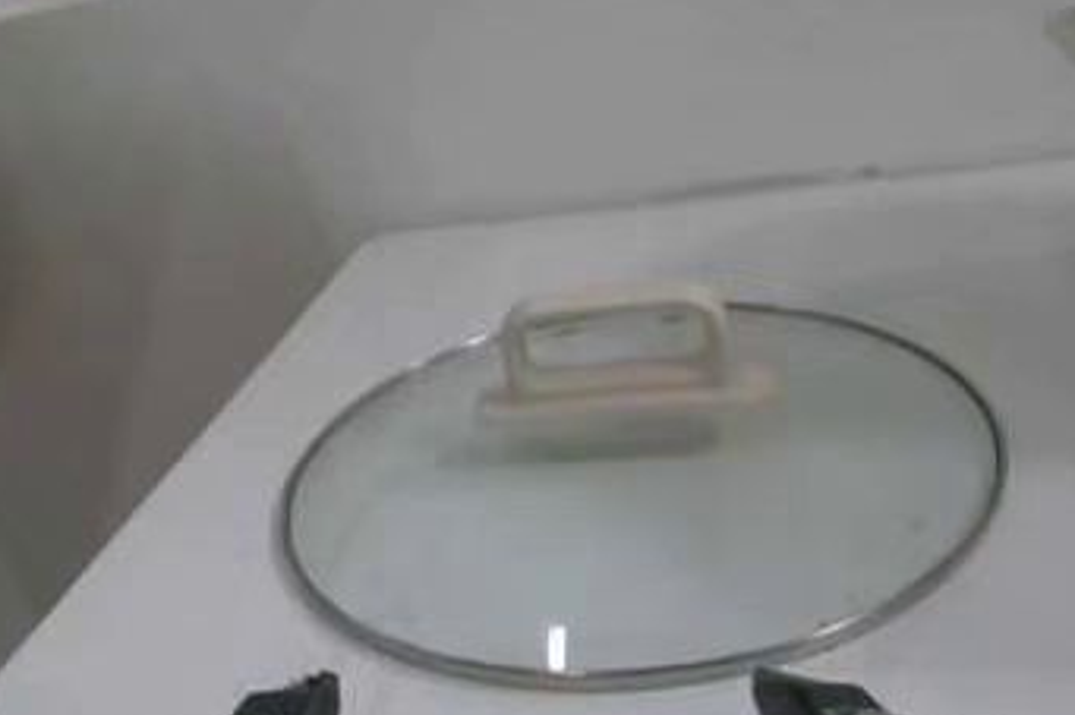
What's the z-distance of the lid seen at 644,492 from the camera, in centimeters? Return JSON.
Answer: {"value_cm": 39.3}
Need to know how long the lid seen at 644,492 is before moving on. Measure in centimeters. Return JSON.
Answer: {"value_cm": 27.6}
